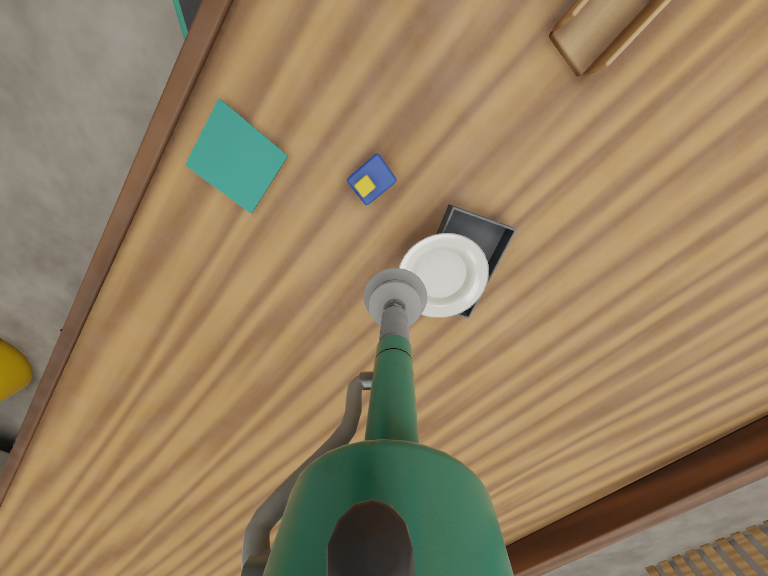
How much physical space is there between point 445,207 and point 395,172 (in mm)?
80

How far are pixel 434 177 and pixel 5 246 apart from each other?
203.5 centimetres

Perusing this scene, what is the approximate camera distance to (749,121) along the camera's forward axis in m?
0.320

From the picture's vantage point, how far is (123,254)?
1.256 ft

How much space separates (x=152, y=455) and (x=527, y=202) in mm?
842

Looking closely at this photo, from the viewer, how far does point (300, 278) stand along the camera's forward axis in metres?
0.400

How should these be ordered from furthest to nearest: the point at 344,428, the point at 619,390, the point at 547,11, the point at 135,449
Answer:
the point at 135,449 → the point at 619,390 → the point at 547,11 → the point at 344,428

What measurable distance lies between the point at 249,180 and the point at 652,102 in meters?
0.486

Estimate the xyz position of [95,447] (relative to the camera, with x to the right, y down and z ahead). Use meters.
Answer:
(-0.589, 0.326, 0.551)

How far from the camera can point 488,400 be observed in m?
0.504

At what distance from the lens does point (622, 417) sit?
525 mm

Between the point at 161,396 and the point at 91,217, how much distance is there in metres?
1.248

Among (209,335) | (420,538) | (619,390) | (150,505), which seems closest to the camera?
(420,538)

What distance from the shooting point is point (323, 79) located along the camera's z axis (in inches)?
11.84

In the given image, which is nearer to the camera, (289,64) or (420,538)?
(420,538)

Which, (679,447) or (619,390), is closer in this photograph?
(619,390)

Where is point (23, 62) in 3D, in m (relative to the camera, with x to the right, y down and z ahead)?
(-1.299, -0.813, 0.972)

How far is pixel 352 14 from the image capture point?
278mm

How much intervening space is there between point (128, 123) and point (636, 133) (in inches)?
61.35

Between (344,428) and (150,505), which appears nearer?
(344,428)

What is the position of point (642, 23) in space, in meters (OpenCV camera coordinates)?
(0.241, -0.246, 0.251)

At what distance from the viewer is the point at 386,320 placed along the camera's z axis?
0.151 m

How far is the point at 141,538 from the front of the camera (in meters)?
0.698
